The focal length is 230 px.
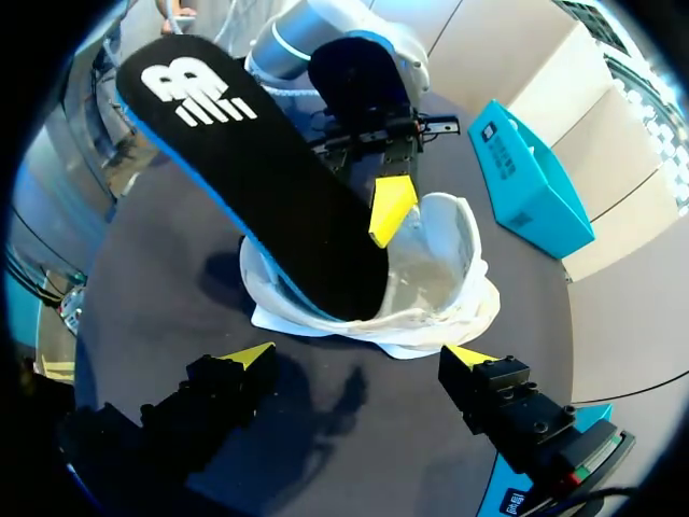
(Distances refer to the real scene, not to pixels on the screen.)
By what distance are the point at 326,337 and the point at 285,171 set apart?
0.178m

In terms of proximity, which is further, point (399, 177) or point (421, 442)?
point (421, 442)

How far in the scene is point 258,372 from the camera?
3.09 inches

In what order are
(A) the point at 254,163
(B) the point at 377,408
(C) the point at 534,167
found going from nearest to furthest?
(A) the point at 254,163 → (B) the point at 377,408 → (C) the point at 534,167

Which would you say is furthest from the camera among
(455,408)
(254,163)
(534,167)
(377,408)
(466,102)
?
(466,102)

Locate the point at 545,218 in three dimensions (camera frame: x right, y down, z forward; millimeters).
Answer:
(372, -94, 335)

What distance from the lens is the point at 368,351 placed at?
230mm

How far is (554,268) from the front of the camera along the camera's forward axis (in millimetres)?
430

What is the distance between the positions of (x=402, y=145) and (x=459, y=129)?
0.047 m

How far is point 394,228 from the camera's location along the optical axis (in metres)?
0.128

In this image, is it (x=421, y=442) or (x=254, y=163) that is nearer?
(x=254, y=163)

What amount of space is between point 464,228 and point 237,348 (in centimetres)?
22.1

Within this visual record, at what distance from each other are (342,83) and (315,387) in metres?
0.268

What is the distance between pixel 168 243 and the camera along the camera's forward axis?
20.0 cm

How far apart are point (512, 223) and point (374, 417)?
0.422 metres

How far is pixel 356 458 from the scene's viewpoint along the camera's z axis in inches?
7.00

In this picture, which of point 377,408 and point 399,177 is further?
point 377,408

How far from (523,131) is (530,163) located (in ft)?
1.094

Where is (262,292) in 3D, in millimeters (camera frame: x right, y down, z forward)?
(-64, 18, 140)

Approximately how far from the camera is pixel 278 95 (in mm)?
358

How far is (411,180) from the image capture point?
0.429ft

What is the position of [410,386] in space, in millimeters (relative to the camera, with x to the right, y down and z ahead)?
(58, 137, 227)

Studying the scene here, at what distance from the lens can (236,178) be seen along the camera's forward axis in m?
0.068
